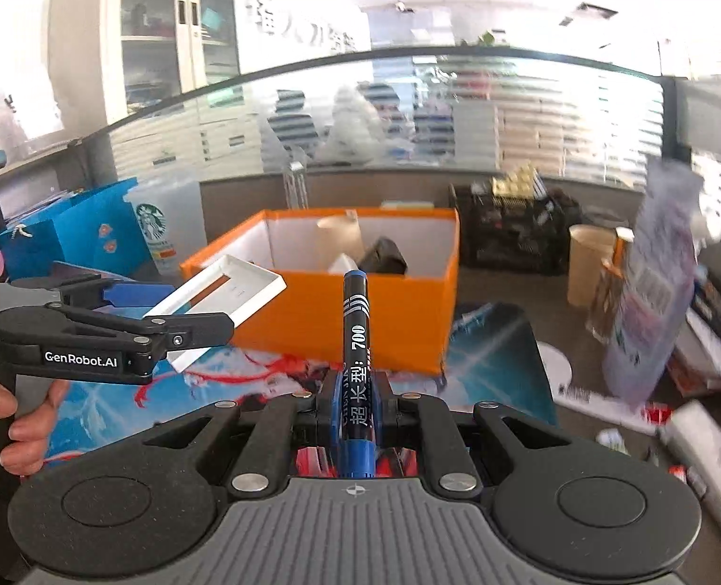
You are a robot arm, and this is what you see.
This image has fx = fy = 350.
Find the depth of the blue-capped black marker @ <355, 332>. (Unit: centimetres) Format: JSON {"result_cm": 14.5}
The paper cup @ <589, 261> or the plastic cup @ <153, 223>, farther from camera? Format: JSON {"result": "plastic cup"}
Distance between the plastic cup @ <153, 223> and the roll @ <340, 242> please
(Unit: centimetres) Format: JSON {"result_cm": 35.6}
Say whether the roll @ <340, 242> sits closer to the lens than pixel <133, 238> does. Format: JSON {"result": true}
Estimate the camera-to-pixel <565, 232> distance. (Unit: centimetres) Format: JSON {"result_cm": 44.9}
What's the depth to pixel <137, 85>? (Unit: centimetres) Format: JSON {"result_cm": 83.8}
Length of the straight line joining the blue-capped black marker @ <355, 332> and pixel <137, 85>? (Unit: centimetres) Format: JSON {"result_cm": 122.0}
